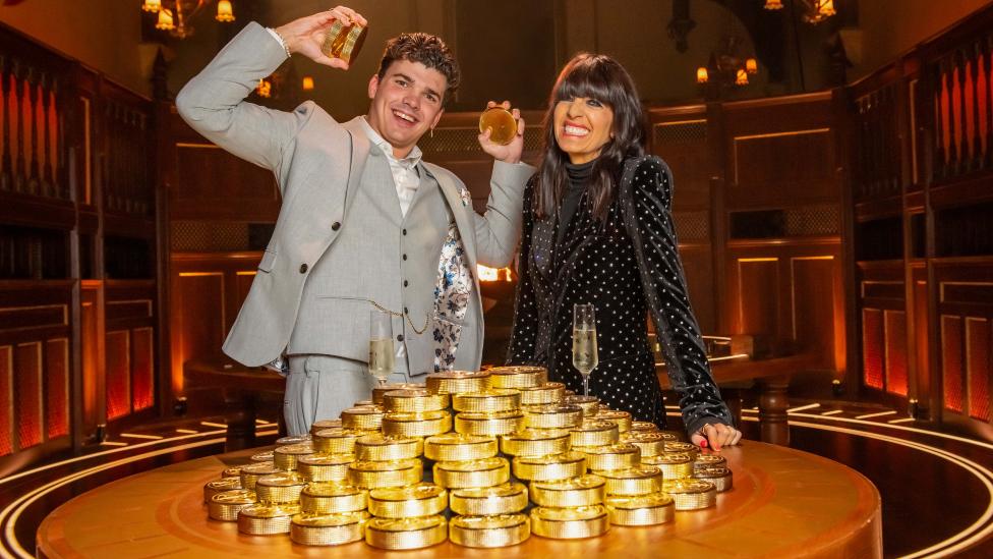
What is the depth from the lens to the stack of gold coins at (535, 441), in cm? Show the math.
Opposite edges: (499, 443), (570, 443)
Physical size across the view ≈ 10.1 cm
Size in the image = 570 - 499 = 71 px
Focal length ≈ 920 px
Depth = focal length · physical size / size in the image = 920 · 10.1 / 71 = 130.9 cm
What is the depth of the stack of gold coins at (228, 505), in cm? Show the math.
Opposite edges: (207, 511), (256, 501)
Physical size across the view ≈ 7.3 cm
Size in the image = √((256 - 207)² + (511 - 501)²) = 50 px
Depth = focal length · physical size / size in the image = 920 · 7.3 / 50 = 134.3 cm
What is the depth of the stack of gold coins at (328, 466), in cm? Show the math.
Opposite edges: (296, 468), (349, 468)
Physical size across the view ≈ 7.5 cm
Size in the image = 349 - 296 = 53 px
Depth = focal length · physical size / size in the image = 920 · 7.5 / 53 = 130.2 cm
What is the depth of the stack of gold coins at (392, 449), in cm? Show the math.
Opposite edges: (354, 447), (423, 447)
Physical size across the view ≈ 9.6 cm
Size in the image = 423 - 354 = 69 px
Depth = focal length · physical size / size in the image = 920 · 9.6 / 69 = 128.0 cm
